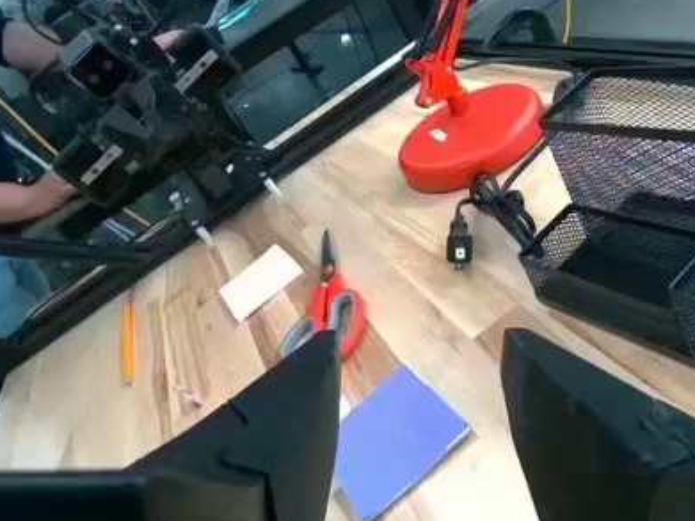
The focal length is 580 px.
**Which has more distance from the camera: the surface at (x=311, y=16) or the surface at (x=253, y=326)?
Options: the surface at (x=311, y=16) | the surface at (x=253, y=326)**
the surface at (x=311, y=16)

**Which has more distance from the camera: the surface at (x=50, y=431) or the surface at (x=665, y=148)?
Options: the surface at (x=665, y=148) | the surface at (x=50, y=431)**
the surface at (x=50, y=431)

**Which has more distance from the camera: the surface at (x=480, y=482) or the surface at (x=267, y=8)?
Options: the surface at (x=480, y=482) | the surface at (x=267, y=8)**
the surface at (x=267, y=8)

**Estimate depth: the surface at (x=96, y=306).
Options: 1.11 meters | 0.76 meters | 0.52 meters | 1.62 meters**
0.76 meters

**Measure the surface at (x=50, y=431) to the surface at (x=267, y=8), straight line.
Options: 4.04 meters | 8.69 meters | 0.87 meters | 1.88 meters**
0.87 meters

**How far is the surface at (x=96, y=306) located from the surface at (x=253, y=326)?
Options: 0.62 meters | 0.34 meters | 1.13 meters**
0.34 meters

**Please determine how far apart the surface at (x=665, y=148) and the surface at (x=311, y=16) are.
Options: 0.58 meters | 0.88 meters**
0.88 meters

